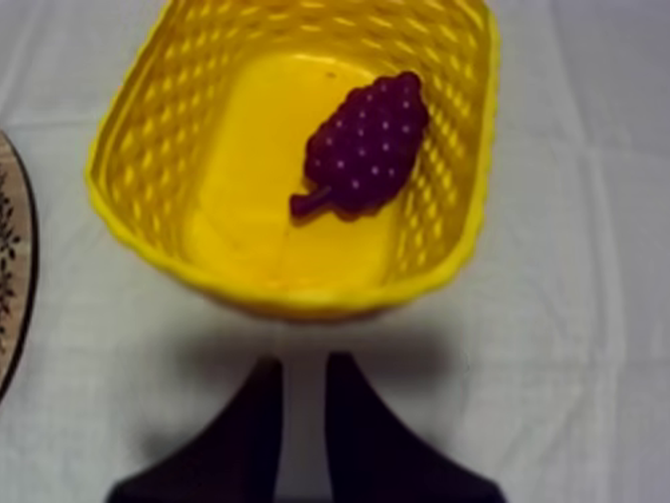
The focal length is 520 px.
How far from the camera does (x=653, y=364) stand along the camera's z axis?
0.315m

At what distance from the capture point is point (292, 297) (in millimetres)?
203

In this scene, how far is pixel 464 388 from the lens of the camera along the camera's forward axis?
301 millimetres

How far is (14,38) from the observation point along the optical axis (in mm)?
357

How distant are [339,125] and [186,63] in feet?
0.322

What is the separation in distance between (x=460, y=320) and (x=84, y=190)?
0.853ft

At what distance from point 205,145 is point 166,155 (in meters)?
0.047

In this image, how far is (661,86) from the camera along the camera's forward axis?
39.8 centimetres

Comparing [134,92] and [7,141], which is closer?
[134,92]

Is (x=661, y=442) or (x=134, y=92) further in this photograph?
(x=661, y=442)

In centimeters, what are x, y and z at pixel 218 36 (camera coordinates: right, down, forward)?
(-7.4, -13.7, 30.6)

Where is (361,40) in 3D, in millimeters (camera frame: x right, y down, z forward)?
(19, -148, 345)

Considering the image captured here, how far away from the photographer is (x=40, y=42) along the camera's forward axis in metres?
0.357

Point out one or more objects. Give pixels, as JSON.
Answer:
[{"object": "yellow basket", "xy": [129, 201]}]

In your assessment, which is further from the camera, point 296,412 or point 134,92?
point 296,412

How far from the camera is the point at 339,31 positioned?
1.123 feet

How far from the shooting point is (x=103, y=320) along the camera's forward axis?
29.5 centimetres

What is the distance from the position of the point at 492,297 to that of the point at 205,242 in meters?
0.184
